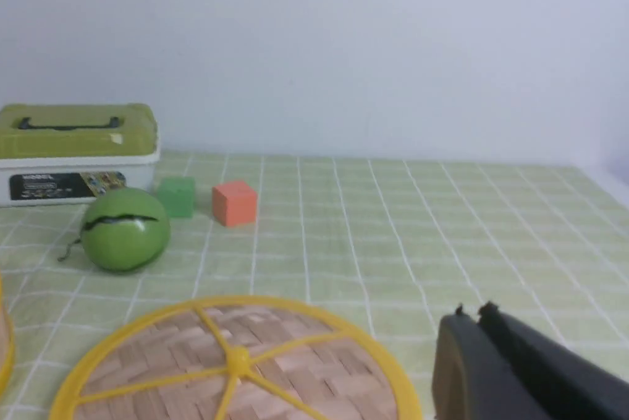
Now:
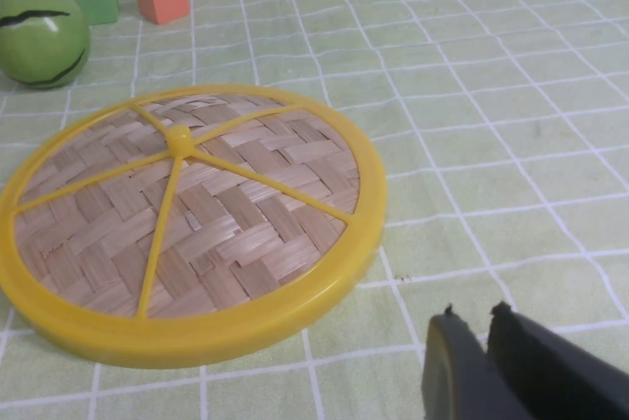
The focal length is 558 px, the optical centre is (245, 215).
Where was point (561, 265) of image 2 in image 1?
out of view
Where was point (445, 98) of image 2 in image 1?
hidden
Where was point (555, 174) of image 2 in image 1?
out of view
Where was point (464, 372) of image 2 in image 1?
on the gripper
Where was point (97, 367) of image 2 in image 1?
out of view
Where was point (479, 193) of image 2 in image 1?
out of view
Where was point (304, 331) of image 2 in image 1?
out of view
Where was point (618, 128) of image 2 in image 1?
out of view
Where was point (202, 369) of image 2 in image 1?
out of view
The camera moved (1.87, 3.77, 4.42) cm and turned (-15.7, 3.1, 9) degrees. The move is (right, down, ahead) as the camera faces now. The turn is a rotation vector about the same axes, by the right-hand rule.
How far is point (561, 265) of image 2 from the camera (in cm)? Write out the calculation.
Same point in image 1: out of view, so can't triangulate
Depth ~ 28.5 cm
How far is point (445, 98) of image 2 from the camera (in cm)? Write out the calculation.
Same point in image 1: hidden, so can't triangulate
Depth ~ 40.3 cm
